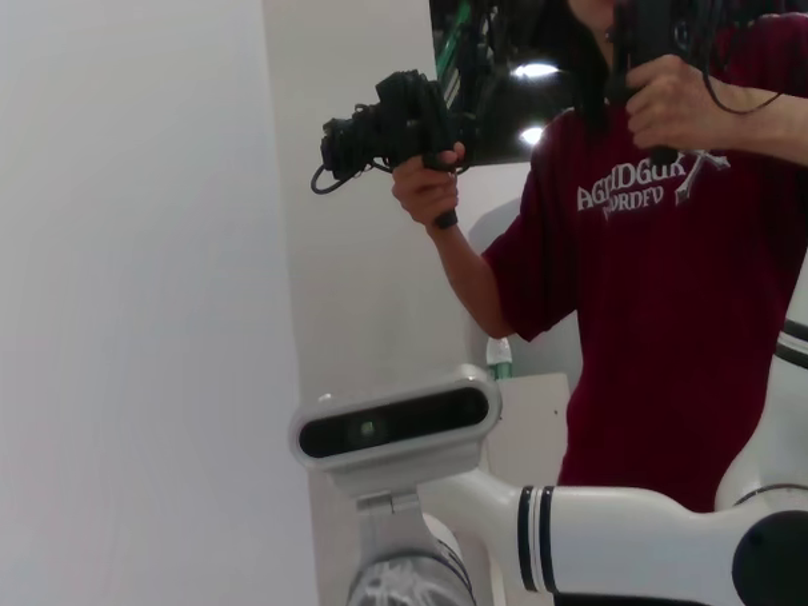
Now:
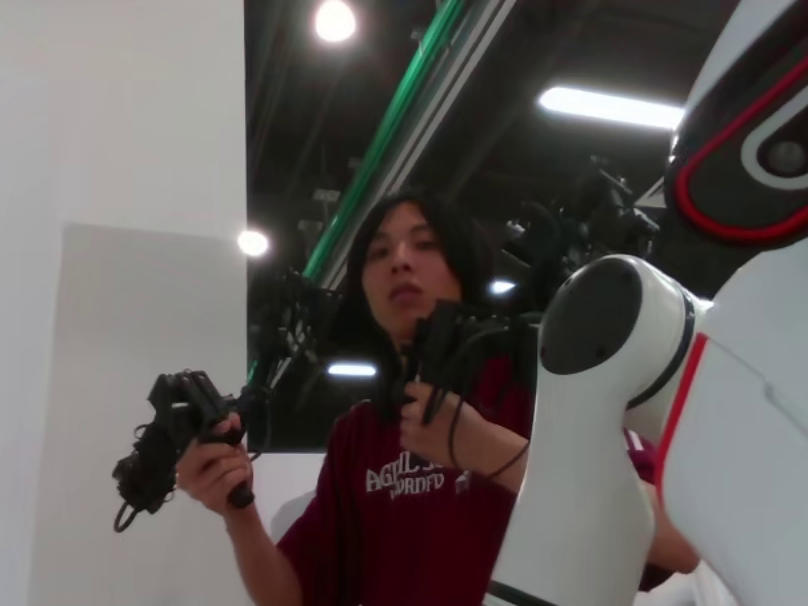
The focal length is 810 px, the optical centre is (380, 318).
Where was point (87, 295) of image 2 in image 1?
[270, 30]
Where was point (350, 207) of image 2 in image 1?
out of view
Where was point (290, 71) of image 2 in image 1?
out of view
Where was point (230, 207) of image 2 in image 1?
out of view
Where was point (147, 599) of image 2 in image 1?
[369, 316]
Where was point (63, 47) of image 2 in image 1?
out of view
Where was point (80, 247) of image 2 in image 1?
out of view
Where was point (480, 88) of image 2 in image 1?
out of view
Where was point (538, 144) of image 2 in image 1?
out of view
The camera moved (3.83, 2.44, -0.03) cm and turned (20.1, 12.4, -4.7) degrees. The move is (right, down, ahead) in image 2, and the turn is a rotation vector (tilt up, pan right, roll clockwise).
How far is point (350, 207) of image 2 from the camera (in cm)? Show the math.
Match in image 1: out of view, so can't triangulate
Depth ≈ 458.5 cm
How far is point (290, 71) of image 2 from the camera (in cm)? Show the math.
Match in image 1: out of view, so can't triangulate
Depth ≈ 423.5 cm
